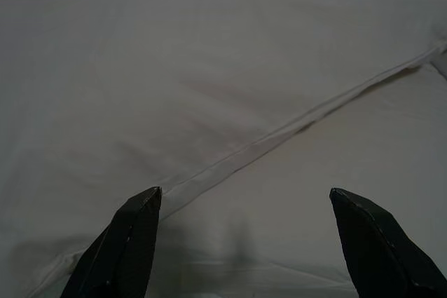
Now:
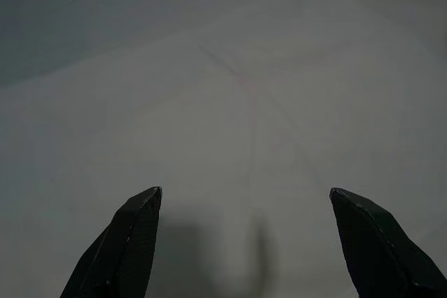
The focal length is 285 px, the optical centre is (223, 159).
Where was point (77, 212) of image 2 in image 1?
[42, 29]
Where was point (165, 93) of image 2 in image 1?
out of view
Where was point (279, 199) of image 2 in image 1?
[227, 33]
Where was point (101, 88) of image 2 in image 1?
out of view
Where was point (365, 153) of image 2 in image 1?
[310, 7]
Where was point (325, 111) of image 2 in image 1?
out of view
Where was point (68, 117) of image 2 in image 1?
out of view
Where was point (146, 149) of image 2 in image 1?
out of view
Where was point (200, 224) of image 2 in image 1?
[155, 44]
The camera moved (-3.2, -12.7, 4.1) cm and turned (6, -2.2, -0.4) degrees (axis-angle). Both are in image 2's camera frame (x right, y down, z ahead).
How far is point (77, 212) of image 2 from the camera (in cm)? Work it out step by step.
Match in image 1: (42, 29)
Lens distortion: small
Corrected for the turn = (42, 29) rotated by (-6, 2.2, 0.4) degrees = (65, 65)
Disparity in y = 65 − 212 = -147 px
Pixels from centre = 65 − 159 = -94 px
Depth = (focal length × move down − pixels from centre × move ahead) / disparity = (285 × (-12.7) − (-94) × 4.1) / (-147) = (-3619.5 − (-385.4)) / (-147) = -3234.1 / (-147) = 22.0 cm
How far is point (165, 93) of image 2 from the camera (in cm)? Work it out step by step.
Match in image 1: out of view, so can't triangulate
Estimated depth ≈ 28.6 cm
